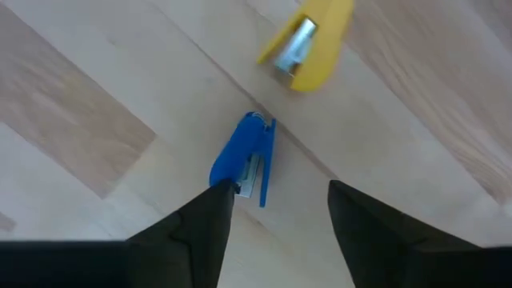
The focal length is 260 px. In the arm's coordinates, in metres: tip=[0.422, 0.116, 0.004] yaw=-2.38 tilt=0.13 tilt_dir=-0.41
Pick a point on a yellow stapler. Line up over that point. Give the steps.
Yellow stapler: at (308, 43)
Going straight down, the gripper lands at: (280, 175)
Error right in the image ≈ 0.009 m
Error up in the image ≈ 0.058 m
Image right, in the arm's axes = (cos(yaw), sin(yaw)) = (cos(-2.38), sin(-2.38)) = (-0.724, -0.690)
Image up, in the arm's axes = (-sin(yaw), cos(yaw)) = (0.690, -0.724)
Move = error right · image right + error up · image up = 0.009 · (-0.724, -0.690) + 0.058 · (0.690, -0.724) = (0.034, -0.048) m
New position = tip + move = (0.422, 0.116) + (0.034, -0.048) = (0.456, 0.068) m
Length of the move = √(0.034² + (-0.048)²) = 0.059 m
Lined up before the move (within 0.02 m)? 0.059 ≥ 0.02, so no
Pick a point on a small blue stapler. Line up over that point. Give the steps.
Small blue stapler: at (244, 161)
Going straight down, the gripper lands at: (280, 175)
Error right in the image ≈ -0.016 m
Error up in the image ≈ 0.011 m
Image right, in the arm's axes = (cos(yaw), sin(yaw)) = (cos(-2.38), sin(-2.38)) = (-0.724, -0.690)
Image up, in the arm's axes = (-sin(yaw), cos(yaw)) = (0.690, -0.724)
Move = error right · image right + error up · image up = -0.016 · (-0.724, -0.690) + 0.011 · (0.690, -0.724) = (0.019, 0.003) m
New position = tip + move = (0.422, 0.116) + (0.019, 0.003) = (0.441, 0.119) m
Length of the move = √(0.019² + 0.003²) = 0.019 m
Lined up before the move (within 0.02 m)? 0.019 < 0.02, so yes
